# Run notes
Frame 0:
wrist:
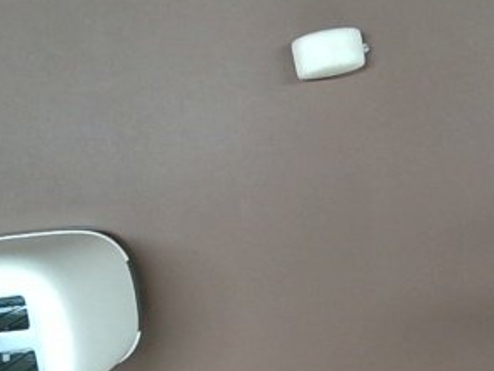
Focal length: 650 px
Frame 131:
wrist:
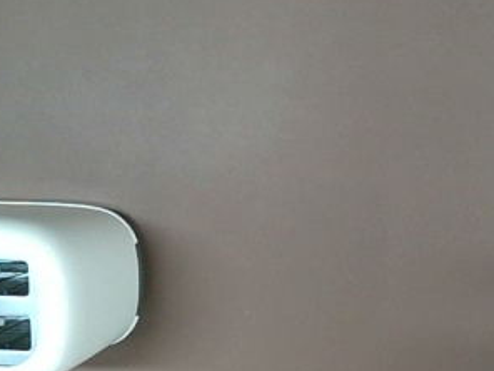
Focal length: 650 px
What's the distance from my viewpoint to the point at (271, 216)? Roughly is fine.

About 62 cm.

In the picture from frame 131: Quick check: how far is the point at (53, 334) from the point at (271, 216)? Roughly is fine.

~22 cm

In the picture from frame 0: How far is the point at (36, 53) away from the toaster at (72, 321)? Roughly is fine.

My estimate is 27 cm.

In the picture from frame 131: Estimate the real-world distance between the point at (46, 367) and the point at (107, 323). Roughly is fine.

approx 8 cm

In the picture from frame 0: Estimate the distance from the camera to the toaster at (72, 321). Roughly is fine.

About 51 cm from the camera.

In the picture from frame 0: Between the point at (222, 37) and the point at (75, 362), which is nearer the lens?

The point at (75, 362) sits closer.

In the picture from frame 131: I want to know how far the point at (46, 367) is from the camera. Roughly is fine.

Approximately 50 cm.

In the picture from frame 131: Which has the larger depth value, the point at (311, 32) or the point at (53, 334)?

The point at (311, 32) is more distant.

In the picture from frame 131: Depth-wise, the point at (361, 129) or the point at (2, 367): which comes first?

The point at (2, 367) is in front.

